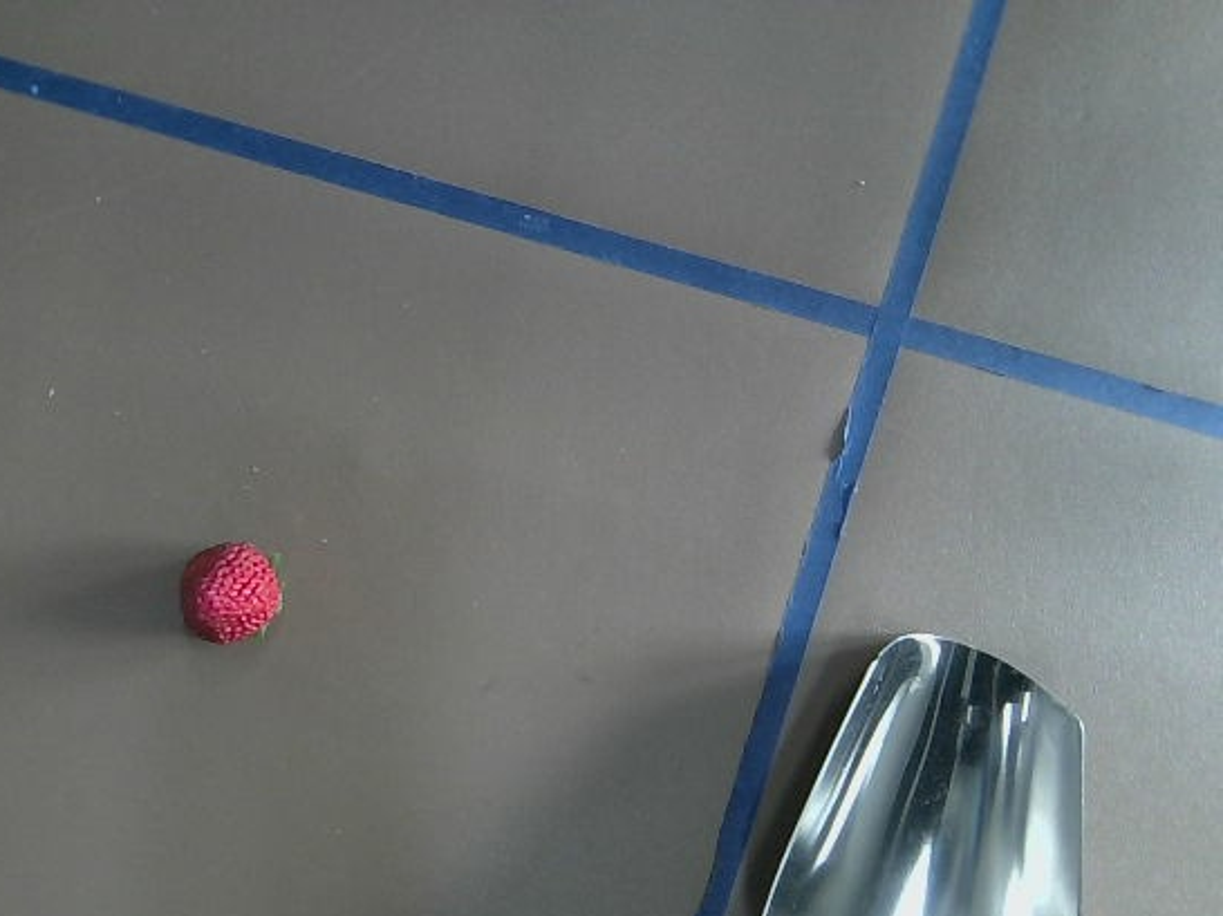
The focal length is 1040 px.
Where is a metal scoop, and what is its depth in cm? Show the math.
Pixel: (921, 865)
Edges: (785, 852), (1081, 860)
Size in the image = sqrt((1081 - 785)^2 + (860 - 852)^2) = 296 px
True size: about 9.4 cm
Depth = focal length * true size / size in the image = 1040 * 9.4 / 296 = 33.0 cm
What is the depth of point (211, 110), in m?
0.330
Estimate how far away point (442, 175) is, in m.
0.331
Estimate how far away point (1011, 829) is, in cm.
32.5
